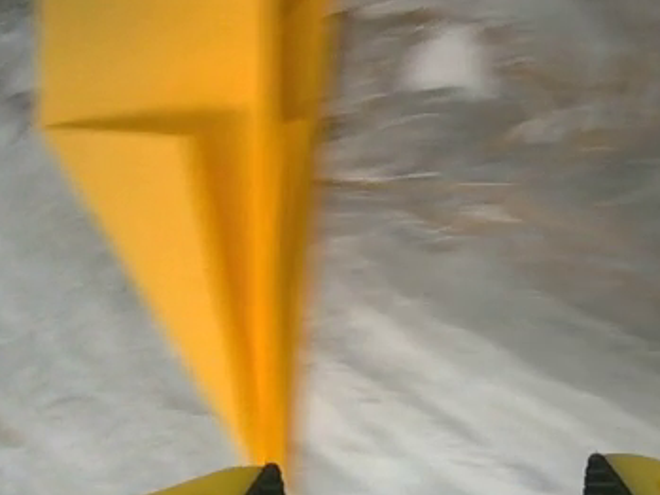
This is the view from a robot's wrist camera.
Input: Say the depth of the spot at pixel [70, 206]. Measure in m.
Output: 0.221 metres
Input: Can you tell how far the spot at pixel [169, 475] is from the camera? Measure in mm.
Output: 204 millimetres
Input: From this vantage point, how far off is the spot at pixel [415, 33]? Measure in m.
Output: 0.176 metres
